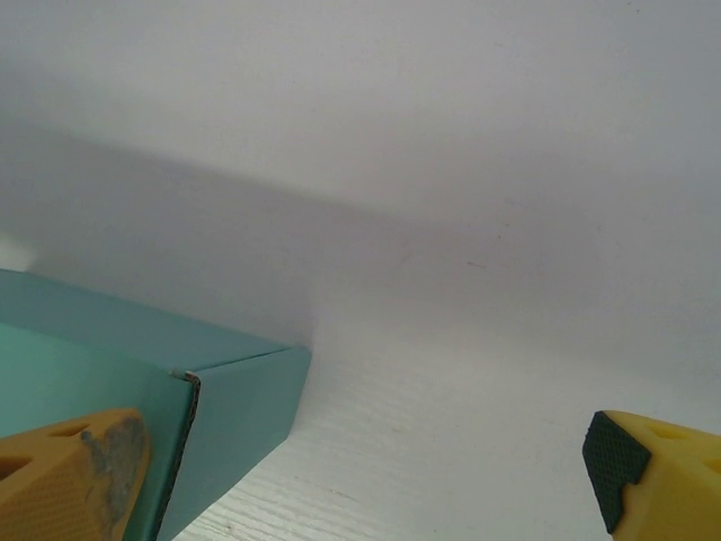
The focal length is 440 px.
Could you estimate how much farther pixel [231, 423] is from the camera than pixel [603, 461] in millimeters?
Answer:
34 millimetres
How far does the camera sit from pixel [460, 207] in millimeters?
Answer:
200 millimetres
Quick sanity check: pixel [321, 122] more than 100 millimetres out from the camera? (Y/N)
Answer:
Y
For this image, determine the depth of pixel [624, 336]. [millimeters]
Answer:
185 millimetres
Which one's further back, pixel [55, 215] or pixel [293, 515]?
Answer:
pixel [55, 215]
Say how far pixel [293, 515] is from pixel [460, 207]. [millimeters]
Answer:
154 millimetres
